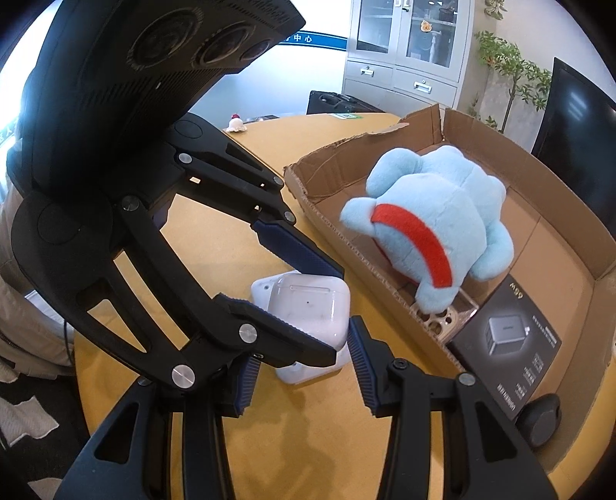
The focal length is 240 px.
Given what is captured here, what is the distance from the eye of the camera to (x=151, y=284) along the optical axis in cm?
6.7

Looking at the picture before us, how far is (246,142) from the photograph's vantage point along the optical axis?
514 mm

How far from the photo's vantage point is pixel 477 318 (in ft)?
0.486

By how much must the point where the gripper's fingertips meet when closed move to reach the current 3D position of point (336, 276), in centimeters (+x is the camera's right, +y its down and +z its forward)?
(1.6, -2.3, 0.4)

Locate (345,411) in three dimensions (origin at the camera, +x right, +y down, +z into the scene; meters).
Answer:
(0.033, 0.135, 0.166)

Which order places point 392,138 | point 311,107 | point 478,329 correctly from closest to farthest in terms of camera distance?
point 478,329
point 392,138
point 311,107

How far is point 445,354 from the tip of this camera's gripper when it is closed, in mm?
103

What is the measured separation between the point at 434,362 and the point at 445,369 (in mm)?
20

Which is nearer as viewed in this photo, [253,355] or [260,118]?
[253,355]

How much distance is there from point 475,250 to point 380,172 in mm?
124

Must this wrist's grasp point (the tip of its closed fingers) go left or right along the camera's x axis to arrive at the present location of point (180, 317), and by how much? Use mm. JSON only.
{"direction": "left", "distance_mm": 42}

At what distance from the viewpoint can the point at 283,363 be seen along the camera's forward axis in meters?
0.082

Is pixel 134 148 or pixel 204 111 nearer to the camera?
pixel 134 148

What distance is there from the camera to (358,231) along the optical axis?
21.6cm

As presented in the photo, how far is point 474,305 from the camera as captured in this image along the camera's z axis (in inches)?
7.79

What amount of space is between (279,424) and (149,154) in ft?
0.672

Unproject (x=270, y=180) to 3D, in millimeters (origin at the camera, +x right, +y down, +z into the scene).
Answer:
(-19, -38, 122)

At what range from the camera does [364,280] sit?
23.6 centimetres

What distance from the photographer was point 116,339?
0.156ft

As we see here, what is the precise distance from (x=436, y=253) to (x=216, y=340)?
6.84 inches

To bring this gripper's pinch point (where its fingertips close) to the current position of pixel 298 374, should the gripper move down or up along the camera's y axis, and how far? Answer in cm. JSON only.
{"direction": "down", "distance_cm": 5.9}

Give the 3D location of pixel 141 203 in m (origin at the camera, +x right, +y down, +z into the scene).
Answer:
(-0.058, -0.017, 0.067)

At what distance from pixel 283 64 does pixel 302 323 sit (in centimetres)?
152.7

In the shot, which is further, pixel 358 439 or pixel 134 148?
pixel 358 439

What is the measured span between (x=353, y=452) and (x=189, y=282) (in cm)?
18.6

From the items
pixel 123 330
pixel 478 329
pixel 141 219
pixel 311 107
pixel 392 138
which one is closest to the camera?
pixel 141 219

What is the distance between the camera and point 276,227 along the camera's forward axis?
120mm
